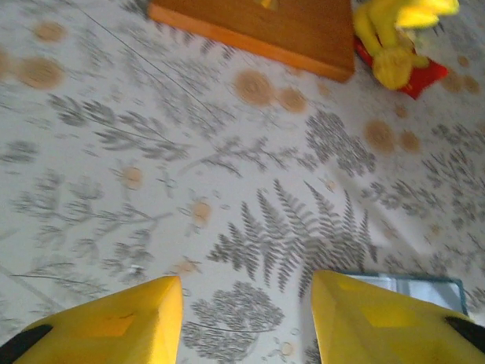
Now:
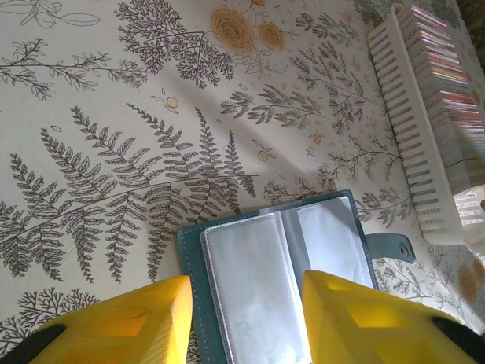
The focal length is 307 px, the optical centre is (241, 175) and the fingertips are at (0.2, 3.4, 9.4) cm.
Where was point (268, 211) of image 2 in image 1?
[385, 276]
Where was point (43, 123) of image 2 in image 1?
[259, 186]
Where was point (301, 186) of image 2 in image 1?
[415, 265]
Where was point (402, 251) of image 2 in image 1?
out of view
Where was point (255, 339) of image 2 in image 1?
out of view
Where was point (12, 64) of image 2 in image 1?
[251, 151]
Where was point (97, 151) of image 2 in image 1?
[283, 208]
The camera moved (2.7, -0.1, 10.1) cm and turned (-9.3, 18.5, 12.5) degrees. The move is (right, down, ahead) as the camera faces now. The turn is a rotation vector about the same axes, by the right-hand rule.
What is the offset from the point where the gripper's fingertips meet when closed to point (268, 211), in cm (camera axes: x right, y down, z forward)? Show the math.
Match in image 1: (385, 276)
Lens distortion: small, but the parallax is too slight for a reliable depth
Depth by eye ≈ 20.0 cm
Right of the camera = (x − centre x) × depth / focal length = (268 − 241) × 20.0 / 307 = 1.8 cm
Down from the camera = (y − centre y) × depth / focal length = (211 − 175) × 20.0 / 307 = 2.3 cm
From the fingertips = (right, down, depth) − fingertips = (1.8, 2.3, 20.0) − (0.2, 3.4, 9.4) = (1.6, -1.1, 10.6) cm
Between the fingers? no
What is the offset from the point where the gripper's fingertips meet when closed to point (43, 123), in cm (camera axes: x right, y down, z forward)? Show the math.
Match in image 1: (259, 186)
Lens distortion: small
Without the rotation = (259, 186) rotated by (9.3, -18.5, -12.5) degrees = (155, 142)
Disparity in x = 155 − 43 = 112 px
Pixels from centre = 155 − 241 = -86 px
Depth = (focal length × move right − pixels from centre × move ahead) / disparity = (307 × 2.7 − (-86) × 10.1) / 112 = (828.9 − (-868.6)) / 112 = 1697.5 / 112 = 15.2 cm
Right of the camera = (x − centre x) × depth / focal length = (43 − 241) × 15.2 / 307 = -9.8 cm
Down from the camera = (y − centre y) × depth / focal length = (123 − 175) × 15.2 / 307 = -2.6 cm
From the fingertips = (right, down, depth) − fingertips = (-9.8, -2.6, 15.2) − (0.2, 3.4, 9.4) = (-10.0, -6.0, 5.8) cm
Between the fingers? no
